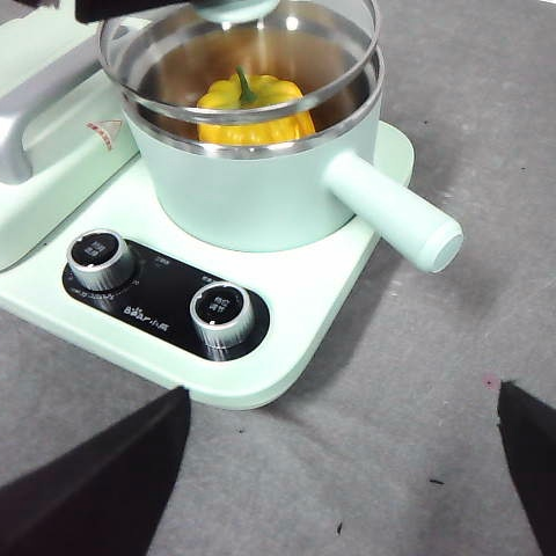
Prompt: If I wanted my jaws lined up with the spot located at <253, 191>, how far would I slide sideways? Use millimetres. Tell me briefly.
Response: I'd say 50 millimetres to the left.

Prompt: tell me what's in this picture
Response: a mint green cooking appliance with two knobs sits on a grey surface, with a yellow pepper in its pot and a glass lid held just above it.

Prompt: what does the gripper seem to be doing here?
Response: it seems to be putting the lid on or taking it off a pot with a yellow pepper inside.

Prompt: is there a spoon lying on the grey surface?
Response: no, there's no spoon there

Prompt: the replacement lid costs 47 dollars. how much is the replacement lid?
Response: the replacement lid costs 47 dollars.

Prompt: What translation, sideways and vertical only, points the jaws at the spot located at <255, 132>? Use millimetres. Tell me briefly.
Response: 48 millimetres to the left and 42 millimetres up, roughly.

